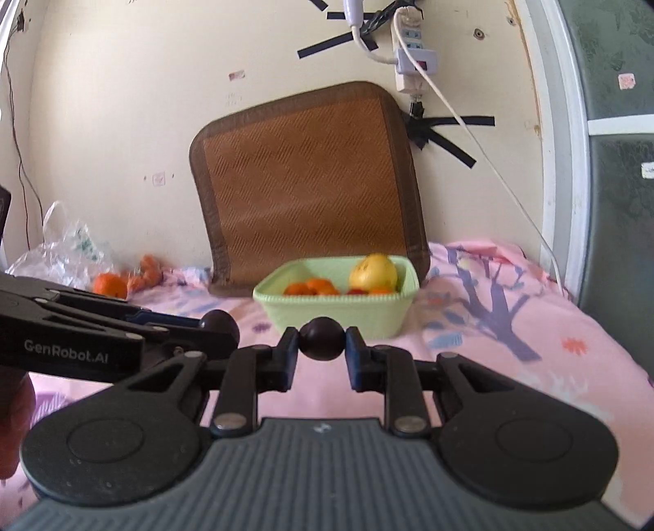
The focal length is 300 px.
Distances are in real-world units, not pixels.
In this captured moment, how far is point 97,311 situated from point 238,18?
578mm

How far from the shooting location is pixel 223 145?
0.498 meters

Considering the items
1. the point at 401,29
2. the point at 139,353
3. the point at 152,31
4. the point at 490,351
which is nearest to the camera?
the point at 139,353

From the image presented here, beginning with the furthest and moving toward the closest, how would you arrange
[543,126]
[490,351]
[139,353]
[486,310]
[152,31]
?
[152,31] → [543,126] → [486,310] → [490,351] → [139,353]

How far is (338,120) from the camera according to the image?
0.456 meters

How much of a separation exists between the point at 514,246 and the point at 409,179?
0.734 ft

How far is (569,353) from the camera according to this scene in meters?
0.207

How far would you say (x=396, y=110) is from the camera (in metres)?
0.443

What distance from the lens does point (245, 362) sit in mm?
87

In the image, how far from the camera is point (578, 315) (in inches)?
10.21

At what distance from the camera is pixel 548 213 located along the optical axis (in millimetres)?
440

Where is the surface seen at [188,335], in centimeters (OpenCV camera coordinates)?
(-6.1, 3.5, 13.0)

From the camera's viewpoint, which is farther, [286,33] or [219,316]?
[286,33]

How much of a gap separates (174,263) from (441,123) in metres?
0.587

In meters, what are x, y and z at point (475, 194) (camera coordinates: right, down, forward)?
(0.273, -0.116, 0.474)

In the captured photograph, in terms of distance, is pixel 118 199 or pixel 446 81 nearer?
pixel 446 81

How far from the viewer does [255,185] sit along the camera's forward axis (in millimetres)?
513

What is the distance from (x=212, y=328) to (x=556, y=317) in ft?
1.154

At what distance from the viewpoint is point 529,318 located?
11.08 inches

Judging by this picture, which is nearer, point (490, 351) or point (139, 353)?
point (139, 353)

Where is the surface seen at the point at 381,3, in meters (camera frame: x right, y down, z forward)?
(0.112, -0.463, 0.394)

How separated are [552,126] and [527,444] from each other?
1.847ft

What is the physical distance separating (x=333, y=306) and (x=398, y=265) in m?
0.148
